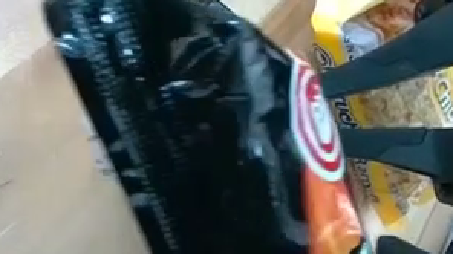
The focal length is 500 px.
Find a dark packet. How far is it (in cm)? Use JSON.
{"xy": [204, 103], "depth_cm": 8.1}
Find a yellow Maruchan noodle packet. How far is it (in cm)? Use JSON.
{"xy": [357, 19], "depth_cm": 21.5}
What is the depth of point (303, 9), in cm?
22.3
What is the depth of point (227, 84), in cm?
8.2
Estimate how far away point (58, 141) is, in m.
0.139
